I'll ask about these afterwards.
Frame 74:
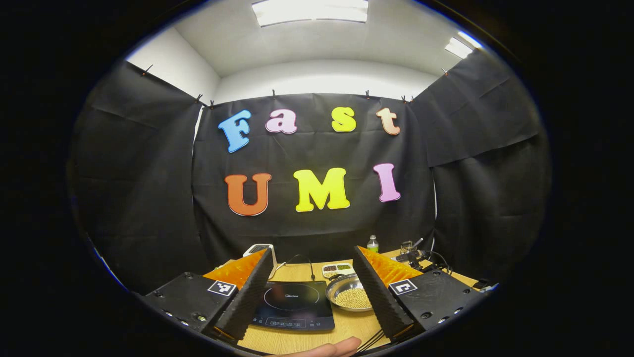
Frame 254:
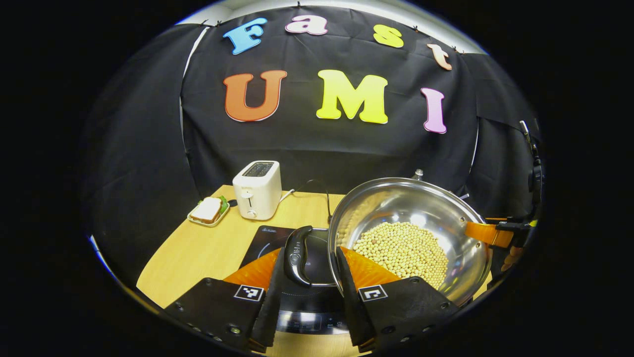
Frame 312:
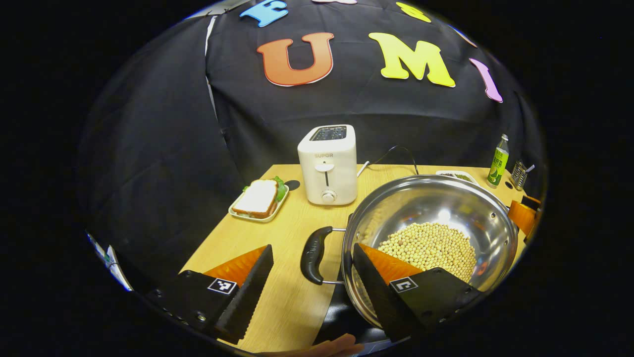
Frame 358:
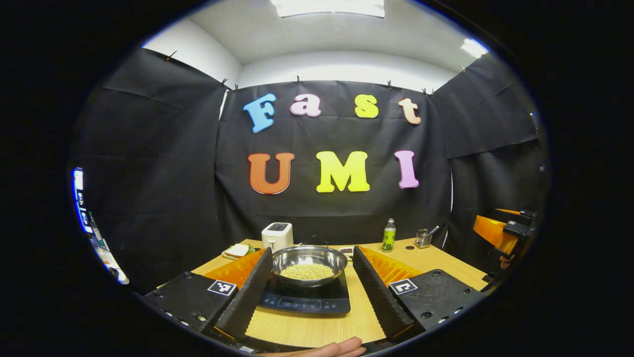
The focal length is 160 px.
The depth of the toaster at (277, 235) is 25.0 inches.
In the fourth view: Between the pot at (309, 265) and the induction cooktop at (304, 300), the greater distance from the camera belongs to the pot.
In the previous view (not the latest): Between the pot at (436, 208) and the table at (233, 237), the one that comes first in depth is the pot.
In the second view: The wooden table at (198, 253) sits 11.9 inches from the camera.
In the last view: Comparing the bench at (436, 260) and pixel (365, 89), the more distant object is pixel (365, 89).
